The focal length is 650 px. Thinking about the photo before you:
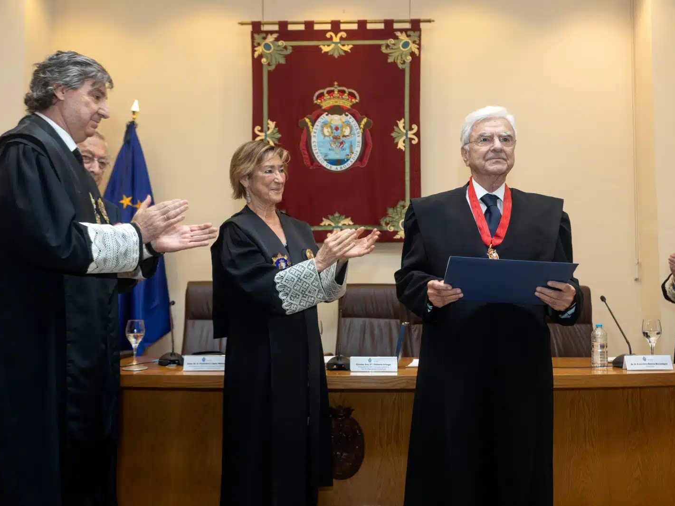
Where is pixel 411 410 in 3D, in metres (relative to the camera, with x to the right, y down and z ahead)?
(0.31, 0.67, 2.73)

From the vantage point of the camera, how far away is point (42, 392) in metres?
1.66

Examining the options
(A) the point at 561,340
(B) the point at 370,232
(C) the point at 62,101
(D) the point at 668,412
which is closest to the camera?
(C) the point at 62,101

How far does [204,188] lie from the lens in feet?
16.0

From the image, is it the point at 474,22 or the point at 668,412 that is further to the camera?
the point at 474,22

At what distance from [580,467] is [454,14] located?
349 cm

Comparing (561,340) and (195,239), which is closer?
(195,239)

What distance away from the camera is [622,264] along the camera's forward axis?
4.73 m

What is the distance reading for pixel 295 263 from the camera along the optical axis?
8.22ft

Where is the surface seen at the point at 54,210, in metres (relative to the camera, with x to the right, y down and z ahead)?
(-0.71, -0.11, 1.65)

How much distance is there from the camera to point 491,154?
2014mm

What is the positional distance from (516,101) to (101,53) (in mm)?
3157

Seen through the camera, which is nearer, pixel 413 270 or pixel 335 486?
pixel 413 270

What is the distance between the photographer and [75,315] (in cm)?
173

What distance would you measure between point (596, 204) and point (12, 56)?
4.28 m

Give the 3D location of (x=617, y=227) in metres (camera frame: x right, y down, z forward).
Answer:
(2.08, -0.19, 4.75)

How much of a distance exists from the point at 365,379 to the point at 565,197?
2.86 meters

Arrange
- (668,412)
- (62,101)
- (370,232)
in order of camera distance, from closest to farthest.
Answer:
(62,101)
(668,412)
(370,232)

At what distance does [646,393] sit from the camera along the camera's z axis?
8.84 feet

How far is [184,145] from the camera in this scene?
4.91m

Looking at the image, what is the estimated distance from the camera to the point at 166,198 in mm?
4967

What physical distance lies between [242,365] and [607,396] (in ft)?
5.04

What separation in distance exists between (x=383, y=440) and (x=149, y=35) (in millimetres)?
3701
